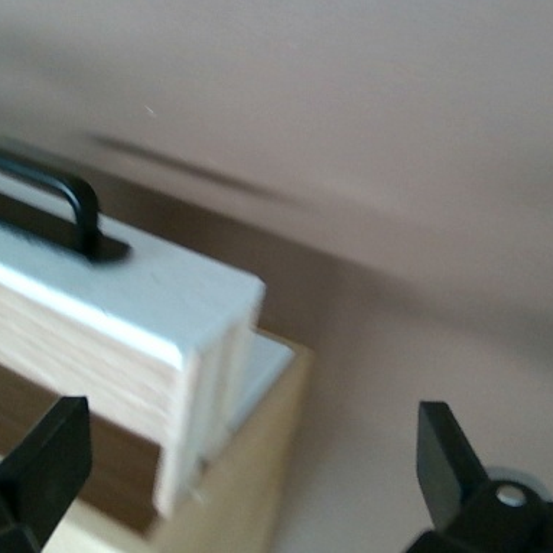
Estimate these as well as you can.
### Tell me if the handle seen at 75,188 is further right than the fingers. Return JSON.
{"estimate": false}

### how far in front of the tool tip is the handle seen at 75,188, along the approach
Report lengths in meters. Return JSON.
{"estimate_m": 0.108}

